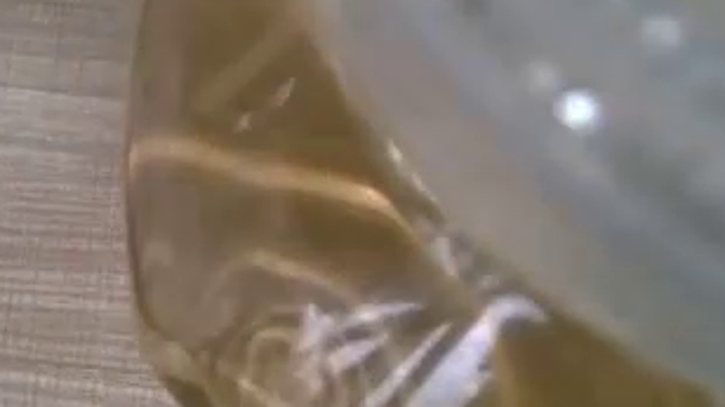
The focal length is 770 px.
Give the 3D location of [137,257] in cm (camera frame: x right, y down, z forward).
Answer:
(-5.3, 1.3, 17.4)

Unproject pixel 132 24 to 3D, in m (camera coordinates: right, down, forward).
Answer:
(-0.057, -0.045, 0.184)

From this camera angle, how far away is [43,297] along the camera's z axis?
0.171 m

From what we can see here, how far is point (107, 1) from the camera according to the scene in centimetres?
18.5

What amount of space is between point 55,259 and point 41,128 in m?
0.033

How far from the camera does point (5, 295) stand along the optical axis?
6.70 inches

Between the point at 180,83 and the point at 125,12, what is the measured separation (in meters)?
0.024

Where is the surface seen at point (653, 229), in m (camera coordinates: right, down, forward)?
(0.066, 0.006, 0.193)

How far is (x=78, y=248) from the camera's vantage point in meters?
0.174

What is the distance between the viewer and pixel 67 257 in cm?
17.3

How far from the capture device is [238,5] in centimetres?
18.7

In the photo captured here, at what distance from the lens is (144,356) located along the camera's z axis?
0.171 meters

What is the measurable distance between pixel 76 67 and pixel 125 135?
0.022m

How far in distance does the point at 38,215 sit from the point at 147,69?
0.044 metres

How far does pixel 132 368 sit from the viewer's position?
0.558 ft

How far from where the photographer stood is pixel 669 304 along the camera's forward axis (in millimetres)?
186
